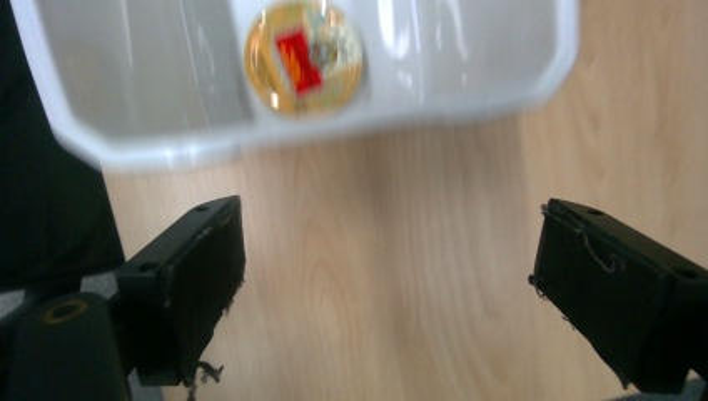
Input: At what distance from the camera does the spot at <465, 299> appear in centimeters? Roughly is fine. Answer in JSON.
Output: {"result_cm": 28}
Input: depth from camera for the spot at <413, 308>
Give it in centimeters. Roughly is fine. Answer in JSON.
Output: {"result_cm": 27}
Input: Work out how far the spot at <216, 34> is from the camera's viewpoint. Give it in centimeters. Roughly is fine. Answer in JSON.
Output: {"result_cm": 23}
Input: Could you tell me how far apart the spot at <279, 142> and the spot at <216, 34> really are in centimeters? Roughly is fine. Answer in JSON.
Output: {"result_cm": 8}
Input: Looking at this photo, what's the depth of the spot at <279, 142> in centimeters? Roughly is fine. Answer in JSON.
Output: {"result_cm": 24}
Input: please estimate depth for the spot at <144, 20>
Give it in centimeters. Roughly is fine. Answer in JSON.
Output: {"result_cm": 23}
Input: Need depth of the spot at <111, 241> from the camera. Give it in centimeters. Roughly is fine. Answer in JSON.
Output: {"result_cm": 27}
